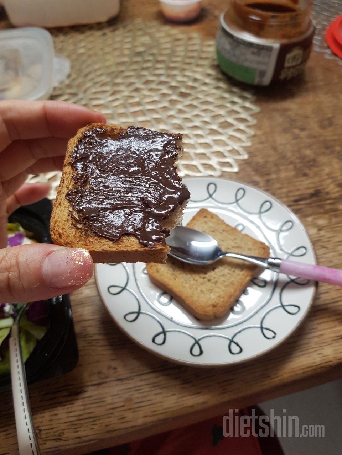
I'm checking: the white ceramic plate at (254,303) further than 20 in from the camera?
No.

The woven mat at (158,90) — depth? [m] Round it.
Its depth is about 0.48 m.

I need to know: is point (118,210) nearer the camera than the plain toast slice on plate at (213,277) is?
Yes.

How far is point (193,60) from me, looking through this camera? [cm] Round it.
It's about 51 cm away.

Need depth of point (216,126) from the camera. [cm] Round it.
Around 45 cm.

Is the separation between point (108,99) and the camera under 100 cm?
Yes.

